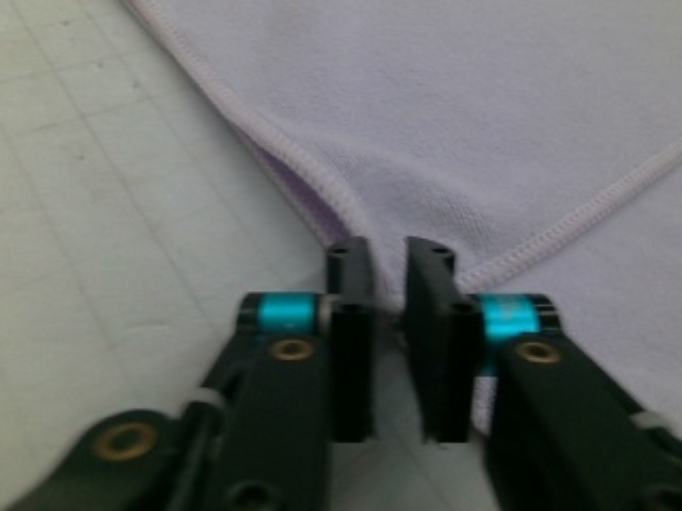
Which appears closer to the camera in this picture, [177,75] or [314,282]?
[314,282]

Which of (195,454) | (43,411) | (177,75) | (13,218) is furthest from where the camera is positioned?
(177,75)

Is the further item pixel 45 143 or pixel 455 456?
pixel 45 143

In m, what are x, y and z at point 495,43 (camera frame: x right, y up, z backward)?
(0.065, 0.089, -0.193)

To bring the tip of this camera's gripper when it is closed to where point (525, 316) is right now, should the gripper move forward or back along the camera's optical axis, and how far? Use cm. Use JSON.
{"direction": "back", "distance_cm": 3.5}

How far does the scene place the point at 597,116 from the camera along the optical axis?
7.20 inches

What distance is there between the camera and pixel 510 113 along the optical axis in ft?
0.563

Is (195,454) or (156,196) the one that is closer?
(195,454)

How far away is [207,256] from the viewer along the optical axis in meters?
0.116

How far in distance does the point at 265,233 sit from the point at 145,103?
0.060m

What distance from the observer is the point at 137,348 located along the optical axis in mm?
100

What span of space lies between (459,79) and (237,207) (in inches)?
4.05

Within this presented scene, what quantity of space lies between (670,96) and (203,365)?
222 millimetres

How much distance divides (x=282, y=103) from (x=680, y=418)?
0.445 feet

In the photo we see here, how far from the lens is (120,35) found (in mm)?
158

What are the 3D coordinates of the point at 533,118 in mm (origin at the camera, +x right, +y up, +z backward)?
(73, 52, -174)

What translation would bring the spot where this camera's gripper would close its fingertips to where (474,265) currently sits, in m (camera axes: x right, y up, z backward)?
(0.024, 0.005, -0.004)

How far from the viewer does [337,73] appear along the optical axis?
161 millimetres

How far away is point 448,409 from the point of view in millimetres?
77

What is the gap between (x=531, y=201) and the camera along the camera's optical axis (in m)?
0.142

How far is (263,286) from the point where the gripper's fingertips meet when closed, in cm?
2.9

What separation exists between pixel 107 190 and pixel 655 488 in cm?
12.7

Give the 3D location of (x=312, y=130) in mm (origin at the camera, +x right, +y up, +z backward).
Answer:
(-9, 37, -139)

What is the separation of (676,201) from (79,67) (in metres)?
0.206

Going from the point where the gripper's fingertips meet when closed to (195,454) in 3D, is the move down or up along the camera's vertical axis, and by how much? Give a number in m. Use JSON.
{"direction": "down", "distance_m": 0.017}

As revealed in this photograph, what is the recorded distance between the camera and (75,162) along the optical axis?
12.5 centimetres

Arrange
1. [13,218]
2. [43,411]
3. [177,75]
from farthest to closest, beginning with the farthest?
[177,75] > [13,218] > [43,411]
